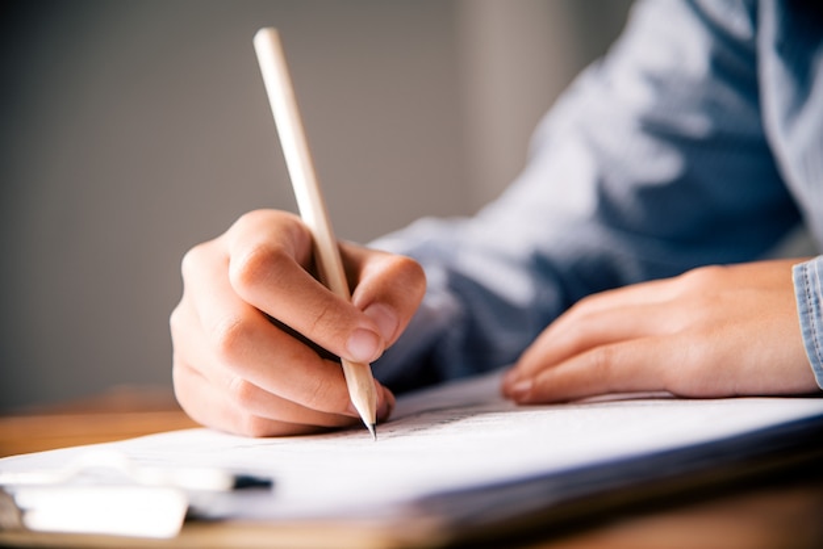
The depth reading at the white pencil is 17.8 in.
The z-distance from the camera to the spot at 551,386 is 19.0 in.
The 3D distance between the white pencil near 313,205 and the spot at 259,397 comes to 2.9 in.
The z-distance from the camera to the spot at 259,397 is 17.4 in.
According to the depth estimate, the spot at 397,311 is 17.4 in from the camera.
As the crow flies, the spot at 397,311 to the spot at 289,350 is 1.7 in.
